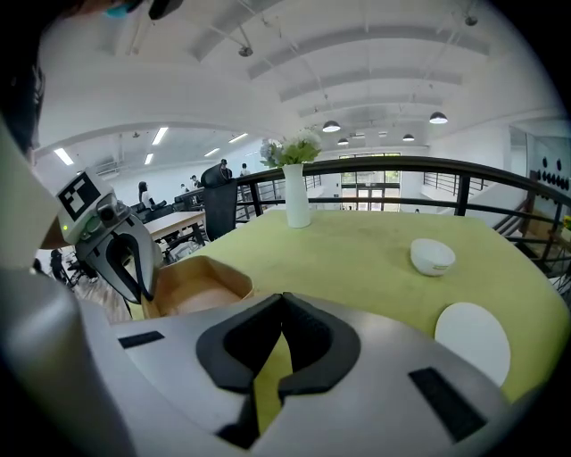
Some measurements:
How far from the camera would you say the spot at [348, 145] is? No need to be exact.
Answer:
~211 inches
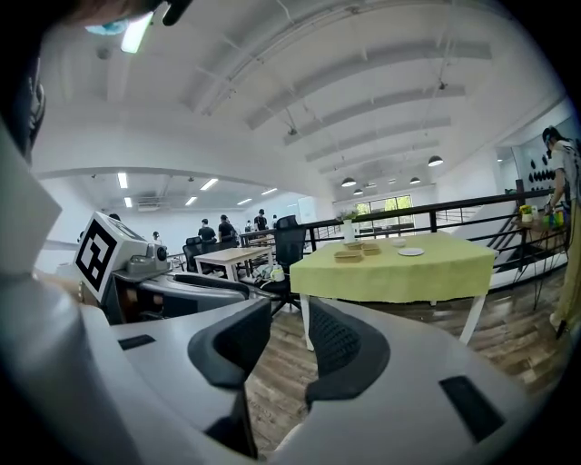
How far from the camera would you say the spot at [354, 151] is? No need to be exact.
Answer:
~182 inches
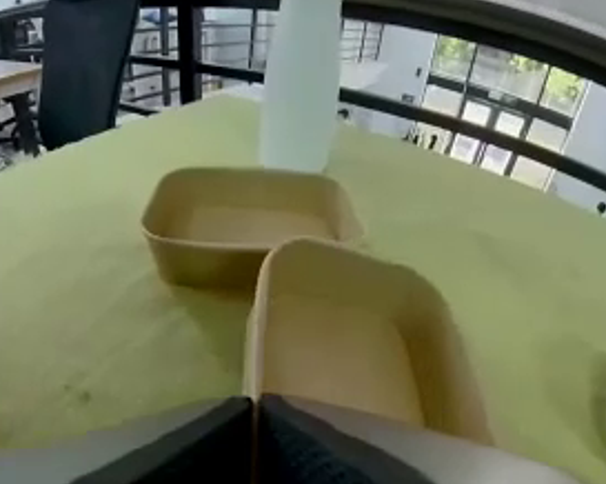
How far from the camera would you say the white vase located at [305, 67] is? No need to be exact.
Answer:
~13 inches
